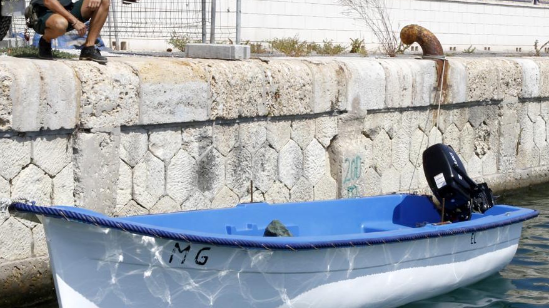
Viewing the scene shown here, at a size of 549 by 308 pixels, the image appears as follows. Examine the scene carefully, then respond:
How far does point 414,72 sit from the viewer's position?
17.8 meters

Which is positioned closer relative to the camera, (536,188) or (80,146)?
(80,146)

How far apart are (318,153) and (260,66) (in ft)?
5.36

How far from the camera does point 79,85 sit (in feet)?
39.7

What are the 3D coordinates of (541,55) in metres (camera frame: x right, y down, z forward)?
(4.14, -1.53, 27.60)

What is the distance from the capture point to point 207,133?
13.9 meters

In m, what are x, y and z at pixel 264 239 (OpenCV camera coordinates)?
(-0.06, 0.51, 10.60)

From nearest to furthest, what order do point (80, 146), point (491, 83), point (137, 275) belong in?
point (137, 275) < point (80, 146) < point (491, 83)

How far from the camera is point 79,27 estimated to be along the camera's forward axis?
1307cm

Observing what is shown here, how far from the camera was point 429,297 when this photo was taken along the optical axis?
43.9 feet

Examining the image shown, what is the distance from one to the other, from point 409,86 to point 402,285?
5.32m

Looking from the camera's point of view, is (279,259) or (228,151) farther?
(228,151)

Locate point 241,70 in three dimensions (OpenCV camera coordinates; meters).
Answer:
(-0.27, -0.67, 14.23)

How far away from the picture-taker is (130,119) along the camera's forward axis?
1275 centimetres

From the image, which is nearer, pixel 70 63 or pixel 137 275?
pixel 137 275

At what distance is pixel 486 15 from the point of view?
39.2 metres

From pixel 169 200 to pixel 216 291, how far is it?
9.12 feet

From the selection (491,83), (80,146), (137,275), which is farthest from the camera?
(491,83)

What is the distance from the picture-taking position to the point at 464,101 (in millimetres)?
19302

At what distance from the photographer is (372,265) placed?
12015 mm

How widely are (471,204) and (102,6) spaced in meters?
3.55

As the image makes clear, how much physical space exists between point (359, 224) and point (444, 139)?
4.78m

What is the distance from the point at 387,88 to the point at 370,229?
3.07 meters
